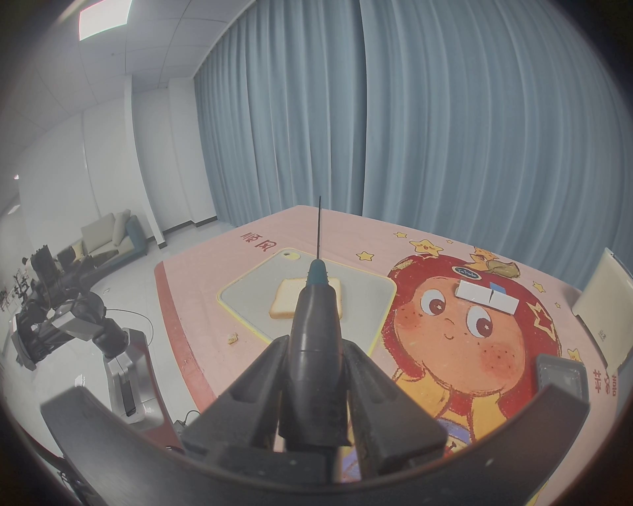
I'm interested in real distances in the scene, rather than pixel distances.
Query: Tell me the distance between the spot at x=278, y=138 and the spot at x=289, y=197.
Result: 534 mm
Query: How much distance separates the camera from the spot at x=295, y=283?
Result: 271 mm
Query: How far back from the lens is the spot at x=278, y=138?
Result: 1286 mm
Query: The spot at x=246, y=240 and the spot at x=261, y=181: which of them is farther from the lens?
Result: the spot at x=261, y=181
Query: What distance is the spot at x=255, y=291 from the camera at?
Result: 277 mm
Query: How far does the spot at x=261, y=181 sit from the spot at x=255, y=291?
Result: 1695 mm
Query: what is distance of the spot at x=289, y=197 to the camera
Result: 1508 mm
